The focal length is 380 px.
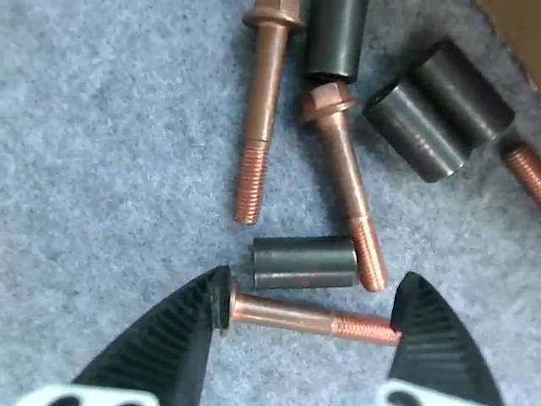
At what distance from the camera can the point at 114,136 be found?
132mm

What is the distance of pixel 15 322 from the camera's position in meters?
0.14

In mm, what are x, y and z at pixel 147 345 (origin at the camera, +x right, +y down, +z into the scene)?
(-30, 33, 89)

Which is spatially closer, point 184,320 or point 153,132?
point 184,320

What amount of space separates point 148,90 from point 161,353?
0.09m

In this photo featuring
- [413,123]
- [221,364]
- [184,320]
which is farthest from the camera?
[221,364]

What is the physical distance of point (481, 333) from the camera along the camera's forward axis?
0.15 metres

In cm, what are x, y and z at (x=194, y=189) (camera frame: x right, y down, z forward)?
(-2.9, -0.5, 13.6)

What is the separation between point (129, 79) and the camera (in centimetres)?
12.9

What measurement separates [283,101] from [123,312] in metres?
0.10

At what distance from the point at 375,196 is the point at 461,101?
0.134 feet

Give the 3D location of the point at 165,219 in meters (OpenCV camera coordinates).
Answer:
(-0.040, 0.006, 0.137)

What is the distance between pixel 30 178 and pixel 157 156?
1.77 inches

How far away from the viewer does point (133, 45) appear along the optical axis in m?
0.13

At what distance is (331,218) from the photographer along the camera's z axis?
0.456ft

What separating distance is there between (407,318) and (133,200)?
97 mm

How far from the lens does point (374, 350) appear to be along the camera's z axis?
14.7 cm

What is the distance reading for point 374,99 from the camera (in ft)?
0.42

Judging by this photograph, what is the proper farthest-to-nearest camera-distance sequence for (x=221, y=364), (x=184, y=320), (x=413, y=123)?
1. (x=221, y=364)
2. (x=413, y=123)
3. (x=184, y=320)

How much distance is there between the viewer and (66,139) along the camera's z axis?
0.433ft

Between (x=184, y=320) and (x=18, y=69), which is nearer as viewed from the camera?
(x=184, y=320)

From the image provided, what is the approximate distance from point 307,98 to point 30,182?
100mm
